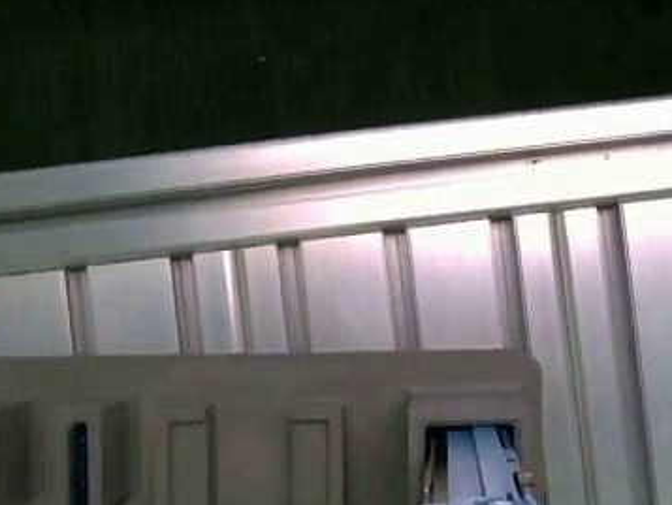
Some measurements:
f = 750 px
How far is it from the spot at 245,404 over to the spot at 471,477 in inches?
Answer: 4.4 inches
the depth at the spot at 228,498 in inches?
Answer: 10.7 inches
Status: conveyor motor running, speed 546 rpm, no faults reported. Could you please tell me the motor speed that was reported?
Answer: The reported motor speed is 546 rpm.
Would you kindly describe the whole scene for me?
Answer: A shiny, silvery surface with long grooves runs across the middle of the view, with a very dark area above it. At the bottom is a grey-brown part with raised rectangular shapes and an opening on its right side. Something pale blue and white can be seen inside that opening.
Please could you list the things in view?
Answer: There is a silvery grooved surface, a grey-brown part with raised rectangles and an opening, a pale blue and white item in that opening, and a dark area at the top.
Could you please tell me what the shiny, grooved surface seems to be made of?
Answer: It seems to be made of metal, possibly aluminium.
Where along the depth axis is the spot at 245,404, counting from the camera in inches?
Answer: 10.7 inches
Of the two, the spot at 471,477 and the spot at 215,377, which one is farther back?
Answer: the spot at 215,377
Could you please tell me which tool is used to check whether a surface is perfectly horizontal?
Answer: A spirit level.
